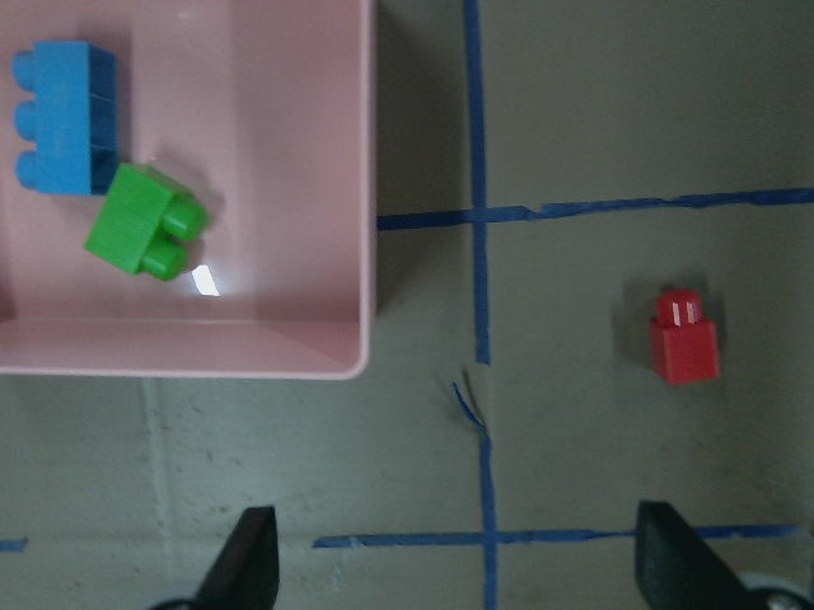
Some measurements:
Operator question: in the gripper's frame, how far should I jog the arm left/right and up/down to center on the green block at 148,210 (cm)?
18.0 centimetres to the left, 9.4 centimetres up.
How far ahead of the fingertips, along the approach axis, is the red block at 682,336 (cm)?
21.7 centimetres.
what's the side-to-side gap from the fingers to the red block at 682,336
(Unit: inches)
6.3 inches to the right.
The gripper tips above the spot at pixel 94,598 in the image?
Yes.
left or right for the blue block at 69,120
Left.
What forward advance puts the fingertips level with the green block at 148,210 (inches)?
9.0 inches.
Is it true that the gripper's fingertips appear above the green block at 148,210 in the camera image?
No.
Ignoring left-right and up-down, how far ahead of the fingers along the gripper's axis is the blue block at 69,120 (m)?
0.229 metres.
